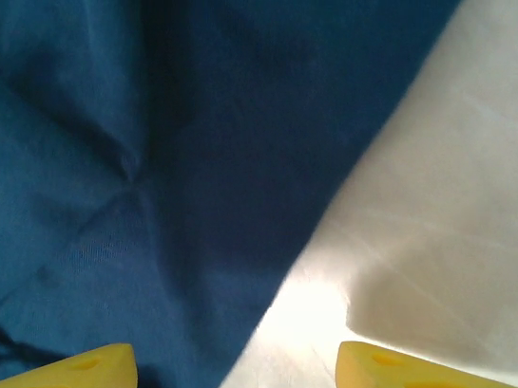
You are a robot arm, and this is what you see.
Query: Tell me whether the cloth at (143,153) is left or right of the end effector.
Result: left
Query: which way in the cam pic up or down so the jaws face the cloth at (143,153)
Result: up
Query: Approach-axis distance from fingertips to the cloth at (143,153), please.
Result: 32 mm
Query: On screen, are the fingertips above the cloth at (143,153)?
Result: no
